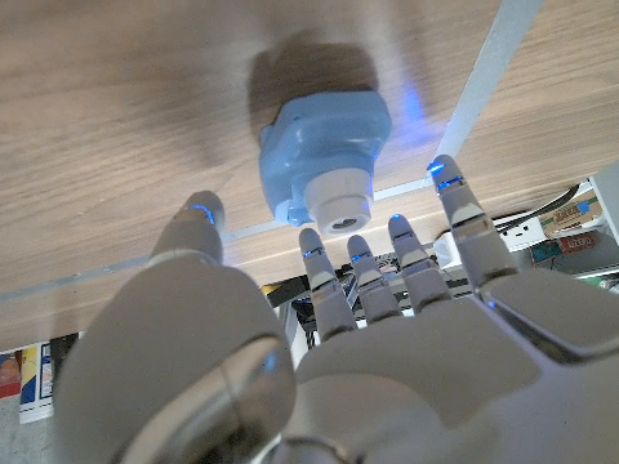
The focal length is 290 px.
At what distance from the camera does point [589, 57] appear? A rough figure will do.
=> 14cm
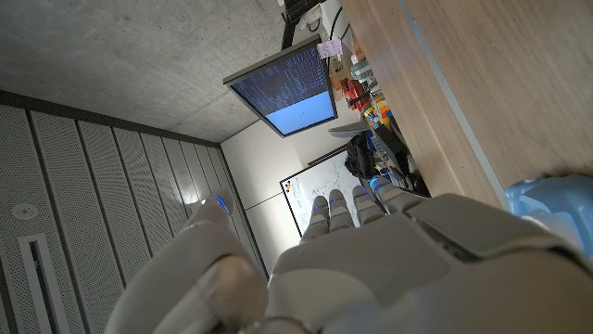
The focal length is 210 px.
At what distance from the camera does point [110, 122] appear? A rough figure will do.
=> 148cm
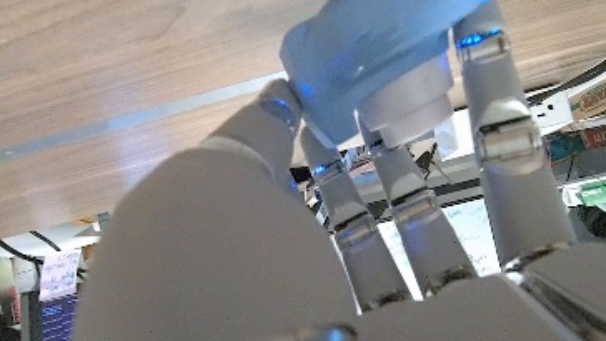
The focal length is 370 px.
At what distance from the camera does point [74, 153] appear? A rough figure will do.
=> 30cm
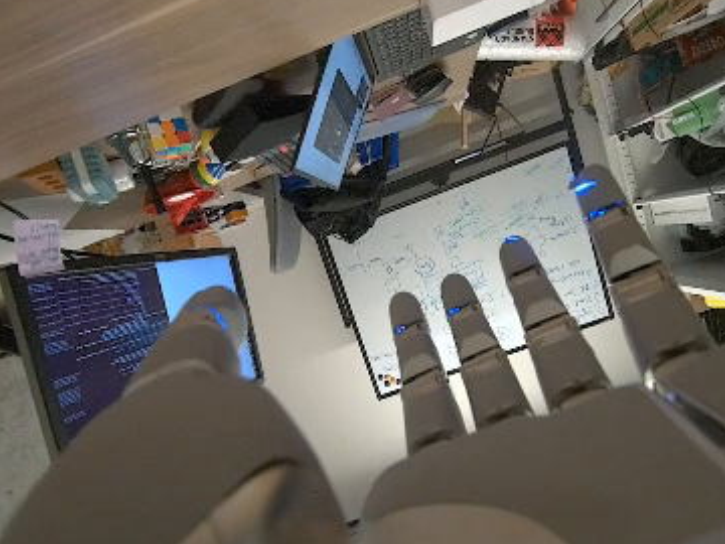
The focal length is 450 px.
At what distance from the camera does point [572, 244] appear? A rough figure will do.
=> 193cm
